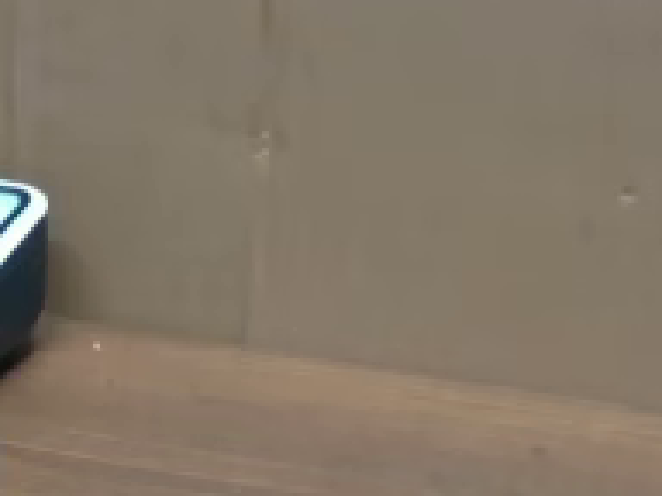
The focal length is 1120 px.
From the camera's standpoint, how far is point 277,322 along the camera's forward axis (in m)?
0.651

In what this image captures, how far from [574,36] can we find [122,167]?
9.96 inches

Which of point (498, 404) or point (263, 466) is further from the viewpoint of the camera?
point (498, 404)

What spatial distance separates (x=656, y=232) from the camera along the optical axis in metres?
0.597

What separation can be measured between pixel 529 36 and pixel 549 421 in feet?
0.649

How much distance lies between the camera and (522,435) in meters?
0.577

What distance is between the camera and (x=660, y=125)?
583mm

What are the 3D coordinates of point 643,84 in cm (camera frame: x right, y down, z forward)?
(15.2, -7.8, 57.9)

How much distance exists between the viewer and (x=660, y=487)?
0.542m

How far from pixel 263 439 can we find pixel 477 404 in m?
0.128

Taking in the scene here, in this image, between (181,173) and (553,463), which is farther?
(181,173)

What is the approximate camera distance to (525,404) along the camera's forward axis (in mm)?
615

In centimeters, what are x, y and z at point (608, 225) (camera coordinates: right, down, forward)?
(14.2, -1.0, 60.0)

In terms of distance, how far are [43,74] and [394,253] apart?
0.223m

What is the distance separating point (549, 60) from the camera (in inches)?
23.00

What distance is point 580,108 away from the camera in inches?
23.15

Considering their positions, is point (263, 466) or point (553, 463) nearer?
point (263, 466)
